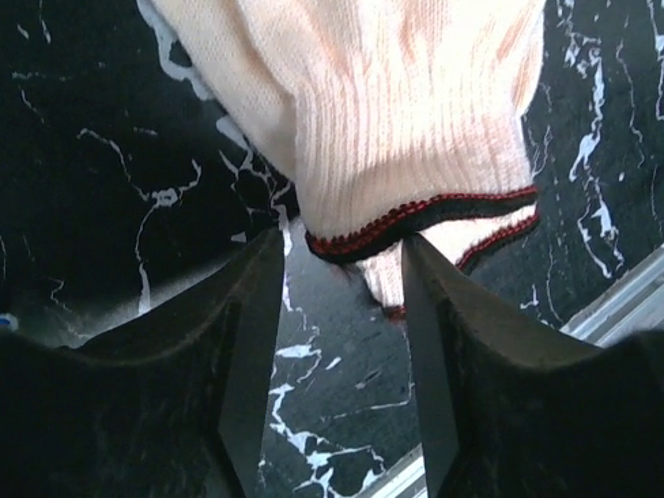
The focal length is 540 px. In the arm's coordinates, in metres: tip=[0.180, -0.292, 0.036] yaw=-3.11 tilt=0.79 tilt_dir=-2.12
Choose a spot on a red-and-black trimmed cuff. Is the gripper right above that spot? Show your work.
Red-and-black trimmed cuff: pixel (423, 214)
Going straight down, the gripper lands at: (342, 243)
Error right in the image: about 0.019 m
Error up in the image: about 0.008 m
Image right, in the arm's axes = (cos(yaw), sin(yaw)) = (cos(-3.11), sin(-3.11)) = (-1.000, -0.032)
Image up, in the arm's axes = (-sin(yaw), cos(yaw)) = (0.032, -1.000)
Move = error right * image right + error up * image up = 0.019 * (-1.000, -0.032) + 0.008 * (0.032, -1.000) = (-0.019, -0.009) m
Target = tip + move = (0.180, -0.292) + (-0.019, -0.009) = (0.161, -0.301) m
Length of the move = sqrt((-0.019)^2 + (-0.009)^2) = 0.021 m
Lined up (within 0.02 m)? 0.021 >= 0.02, so no
